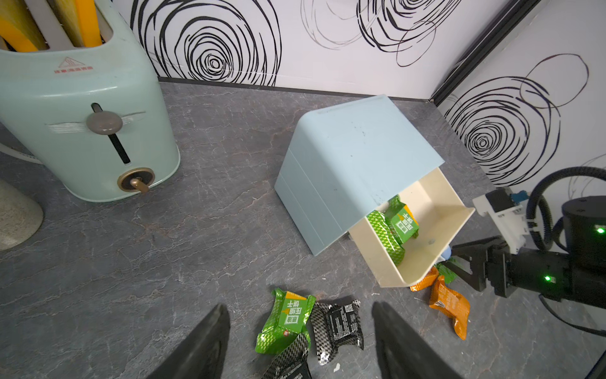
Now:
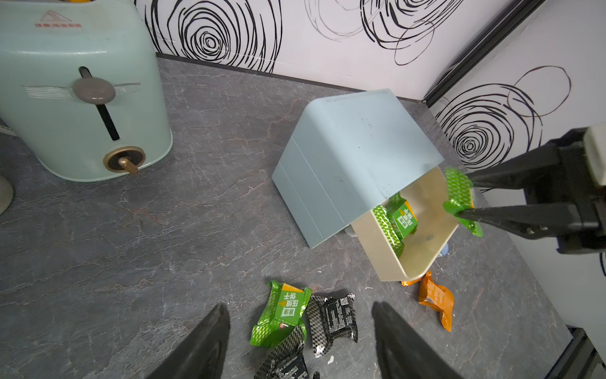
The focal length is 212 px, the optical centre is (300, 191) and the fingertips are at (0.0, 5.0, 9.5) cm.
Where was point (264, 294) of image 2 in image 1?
[268, 302]
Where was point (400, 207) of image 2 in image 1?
[399, 211]
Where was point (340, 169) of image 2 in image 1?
[334, 178]
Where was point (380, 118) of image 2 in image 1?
[375, 125]
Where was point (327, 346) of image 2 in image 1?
[332, 353]
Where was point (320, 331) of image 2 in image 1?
[324, 338]
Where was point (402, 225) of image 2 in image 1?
[402, 230]
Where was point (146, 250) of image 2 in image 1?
[158, 262]
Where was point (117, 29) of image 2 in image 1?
[123, 66]
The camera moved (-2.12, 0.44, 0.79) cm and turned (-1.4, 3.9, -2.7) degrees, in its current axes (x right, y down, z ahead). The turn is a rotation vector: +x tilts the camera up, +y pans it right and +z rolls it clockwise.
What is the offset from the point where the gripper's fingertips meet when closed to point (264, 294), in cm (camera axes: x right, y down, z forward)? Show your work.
Same point in image 1: (268, 302)
Lens distortion: small, but non-square pixels can throw off triangulation
Depth by eye ≈ 28.4 cm
Right of the camera ≈ -4.9 cm
Down from the camera ≈ 12.9 cm
Offset = (right, down, depth) - fingertips = (-4.9, 12.9, 28.4) - (0.0, 5.0, 9.5) = (-4.9, 7.9, 18.9) cm
Is that point where the fingertips would close? no
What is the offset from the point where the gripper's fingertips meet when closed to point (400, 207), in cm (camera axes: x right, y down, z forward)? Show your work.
Same point in image 1: (399, 211)
Lens distortion: small
Corrected for the turn = (399, 211) rotated by (1.4, -3.9, 2.7) degrees = (381, 209)
Disparity in x = 381 - 400 = -19 px
Pixels from centre = 381 - 300 = 81 px
Depth = (focal length × move right - pixels from centre × move ahead) / disparity = (212 × (-2.12) - 81 × 0.79) / (-19) = (-449.44 - 63.99) / (-19) = -513.43 / (-19) = 27.0 cm
Right of the camera = (x - centre x) × depth / focal length = (400 - 300) × 27.0 / 212 = 12.7 cm
Down from the camera = (y - centre y) × depth / focal length = (207 - 191) × 27.0 / 212 = 2.0 cm
Offset = (right, down, depth) - fingertips = (12.7, 2.0, 27.0) - (0.0, 5.0, 9.5) = (12.7, -3.0, 17.5) cm
Is that point where the fingertips would close? no
